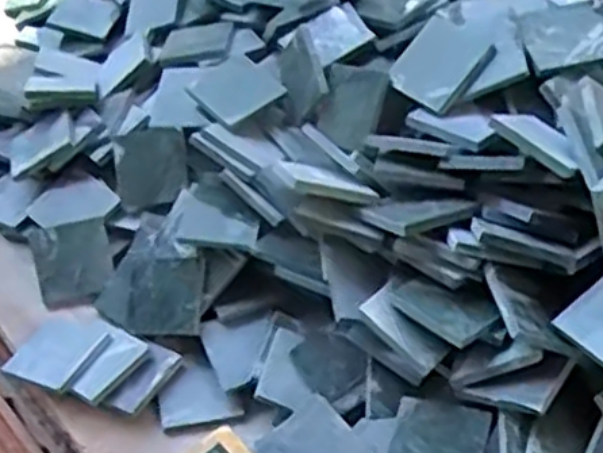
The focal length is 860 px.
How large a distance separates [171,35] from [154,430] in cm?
30.1

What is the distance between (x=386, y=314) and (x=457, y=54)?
158 mm

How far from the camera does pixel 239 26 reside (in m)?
0.64

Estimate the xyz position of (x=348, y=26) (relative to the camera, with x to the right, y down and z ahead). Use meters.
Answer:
(0.031, -0.132, 0.580)

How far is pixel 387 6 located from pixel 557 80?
7.13 inches

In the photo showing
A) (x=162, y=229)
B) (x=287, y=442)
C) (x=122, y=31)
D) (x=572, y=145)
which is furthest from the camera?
(x=122, y=31)

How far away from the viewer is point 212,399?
51.7 cm

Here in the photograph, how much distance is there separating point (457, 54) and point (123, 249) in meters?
0.25

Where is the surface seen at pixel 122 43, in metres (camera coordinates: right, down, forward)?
(-0.137, -0.139, 0.665)

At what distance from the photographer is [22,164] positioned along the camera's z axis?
58.7cm

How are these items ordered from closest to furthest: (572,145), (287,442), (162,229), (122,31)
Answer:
(572,145) → (287,442) → (162,229) → (122,31)

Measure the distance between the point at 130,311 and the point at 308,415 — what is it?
0.454 feet

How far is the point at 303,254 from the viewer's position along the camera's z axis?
0.52m

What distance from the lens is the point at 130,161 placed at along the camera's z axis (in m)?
0.58

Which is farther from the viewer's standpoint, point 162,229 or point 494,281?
point 162,229

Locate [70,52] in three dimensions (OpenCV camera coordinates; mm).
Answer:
(-184, -139, 691)

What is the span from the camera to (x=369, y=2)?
635 millimetres

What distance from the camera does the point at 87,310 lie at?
0.54 meters

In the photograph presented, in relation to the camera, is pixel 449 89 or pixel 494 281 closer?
pixel 494 281

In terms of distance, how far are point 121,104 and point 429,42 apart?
223 mm

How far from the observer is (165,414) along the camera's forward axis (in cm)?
50.4

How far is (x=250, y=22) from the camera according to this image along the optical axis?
2.109 ft

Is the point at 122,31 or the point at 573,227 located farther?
the point at 122,31
